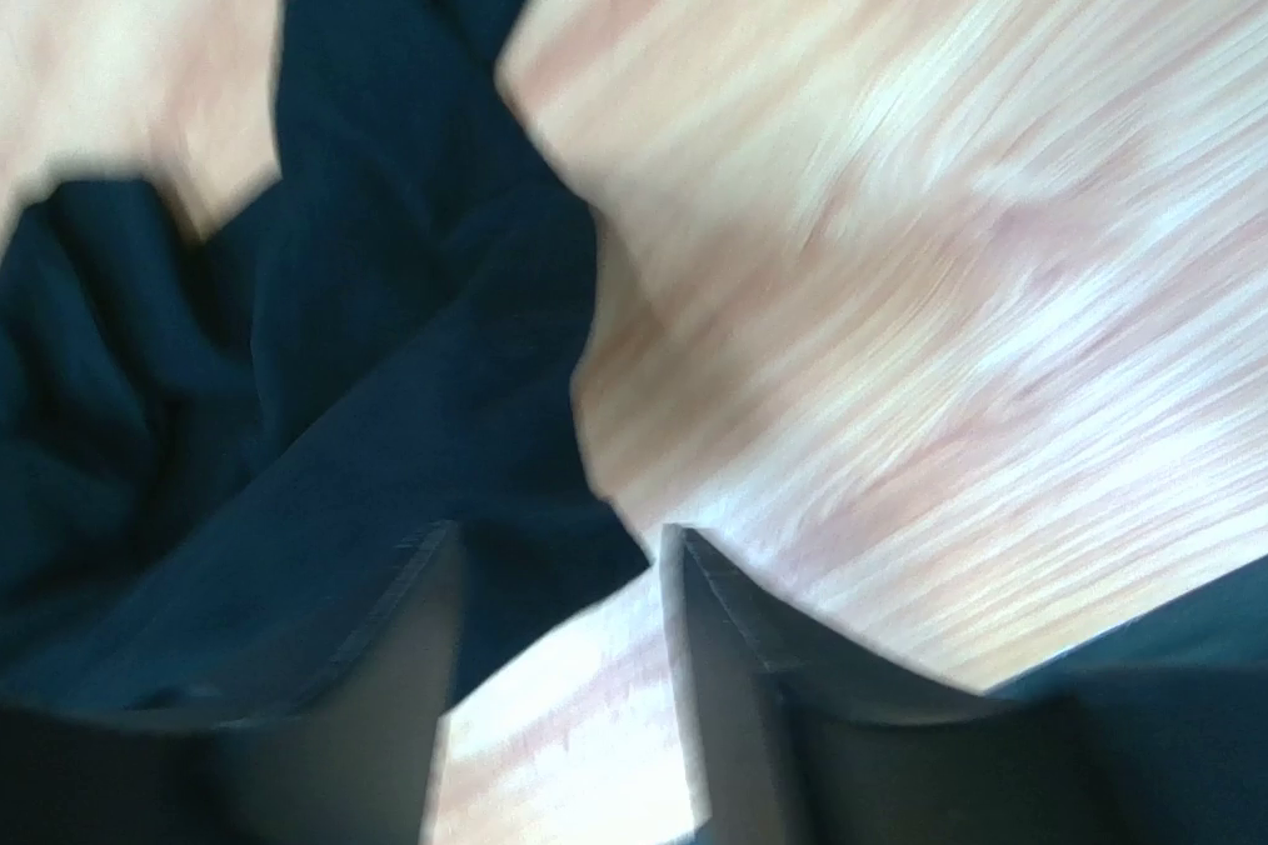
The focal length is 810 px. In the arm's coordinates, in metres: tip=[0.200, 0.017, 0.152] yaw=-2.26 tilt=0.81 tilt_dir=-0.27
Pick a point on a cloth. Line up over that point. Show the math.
Cloth: at (196, 420)
Going straight down, the gripper lands at: (733, 435)
Error right in the picture ≈ -0.245 m
Error up in the picture ≈ -0.005 m
Picture right, in the arm's axes = (cos(yaw), sin(yaw)) = (cos(-2.26), sin(-2.26)) = (-0.636, -0.772)
Picture up, in the arm's axes = (-sin(yaw), cos(yaw)) = (0.772, -0.636)
Move = error right × picture right + error up × picture up = -0.245 × (-0.636, -0.772) + (-0.005) × (0.772, -0.636) = (0.152, 0.192) m
Goal = tip + move = (0.200, 0.017) + (0.152, 0.192) = (0.352, 0.209) m
Length of the move = √(0.152² + 0.192²) = 0.245 m
Lined up before the move (within 0.02 m)? 0.245 ≥ 0.02, so no
